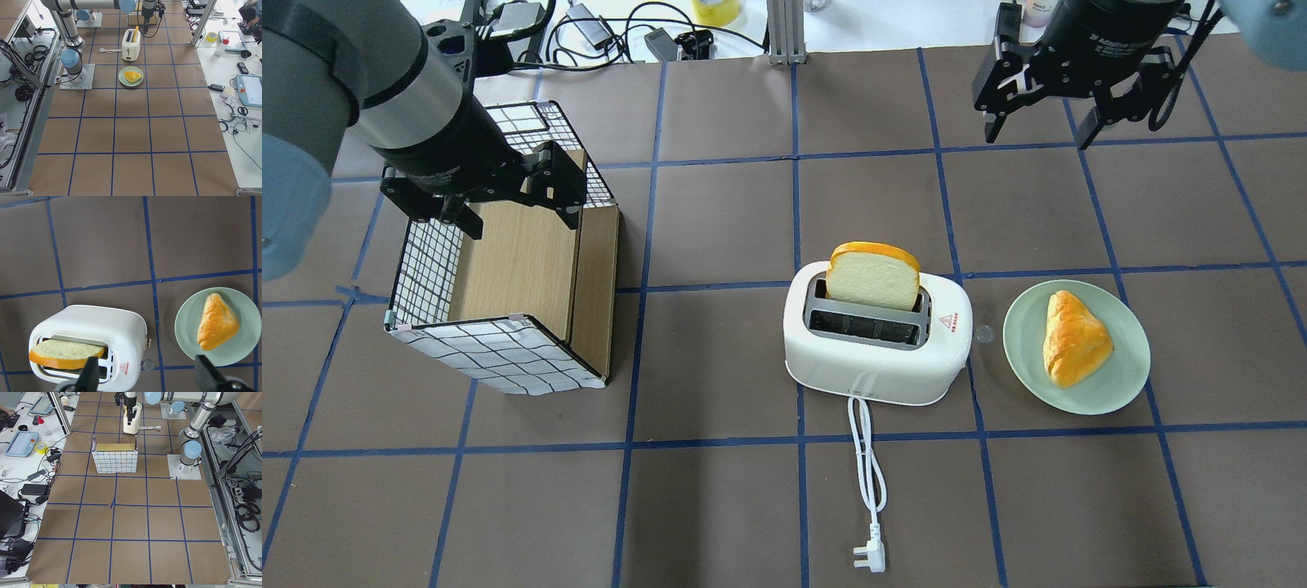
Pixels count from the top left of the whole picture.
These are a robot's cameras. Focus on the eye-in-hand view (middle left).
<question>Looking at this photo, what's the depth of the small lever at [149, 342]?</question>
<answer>18.1 inches.</answer>
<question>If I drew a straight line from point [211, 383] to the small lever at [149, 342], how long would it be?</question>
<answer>13.7 inches.</answer>
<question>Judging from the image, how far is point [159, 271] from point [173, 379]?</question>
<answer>11.7 inches.</answer>
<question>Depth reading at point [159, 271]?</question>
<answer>18.6 inches.</answer>
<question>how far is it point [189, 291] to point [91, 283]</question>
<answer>9.9 inches.</answer>
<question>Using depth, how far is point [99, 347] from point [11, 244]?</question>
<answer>15.1 inches.</answer>
